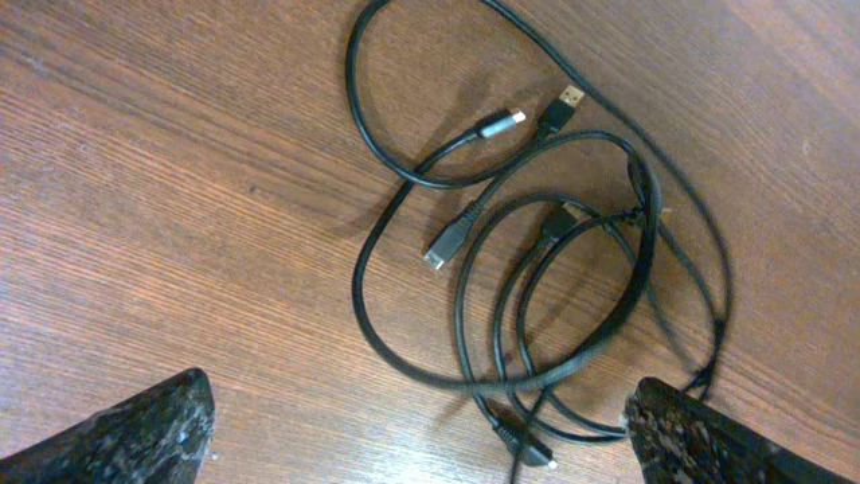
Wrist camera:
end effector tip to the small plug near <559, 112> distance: 0.240 meters
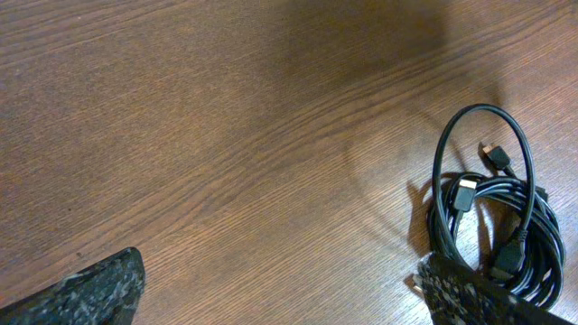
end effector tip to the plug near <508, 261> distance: 0.267 meters
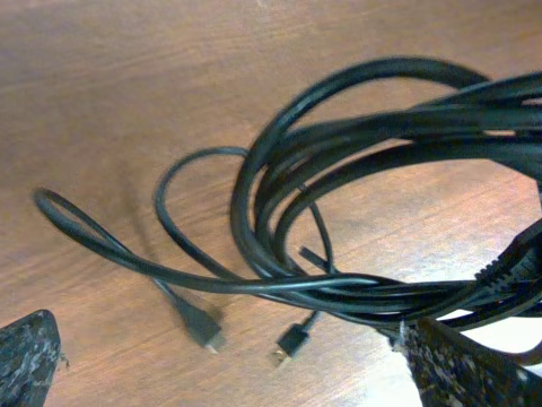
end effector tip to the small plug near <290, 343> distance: 0.232 meters
